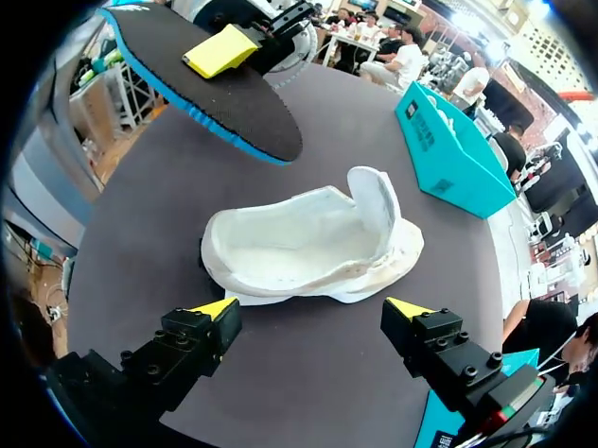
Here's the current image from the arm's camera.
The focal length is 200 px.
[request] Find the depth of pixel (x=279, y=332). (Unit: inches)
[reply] 8.5
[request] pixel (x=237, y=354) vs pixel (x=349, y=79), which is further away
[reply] pixel (x=349, y=79)
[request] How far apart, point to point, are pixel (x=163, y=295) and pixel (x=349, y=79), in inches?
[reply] 32.9
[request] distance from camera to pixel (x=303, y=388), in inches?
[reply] 7.3
